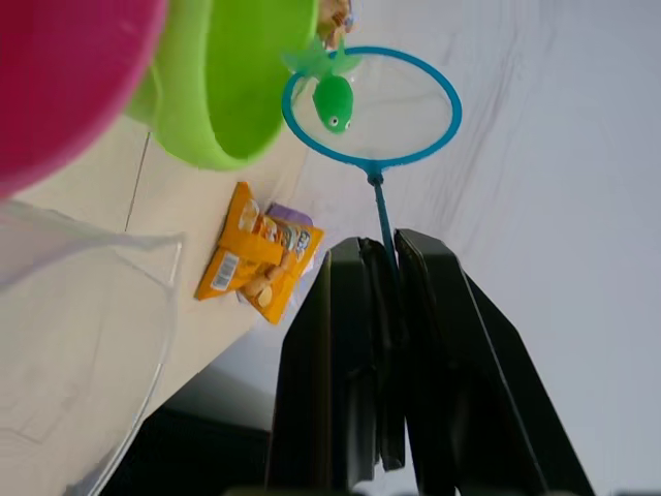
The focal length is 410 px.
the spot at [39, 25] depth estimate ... 11.6 centimetres
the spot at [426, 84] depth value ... 19.5 centimetres
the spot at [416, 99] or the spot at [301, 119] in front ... the spot at [301, 119]
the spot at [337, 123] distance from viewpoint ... 16.9 centimetres
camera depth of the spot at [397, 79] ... 18.9 centimetres
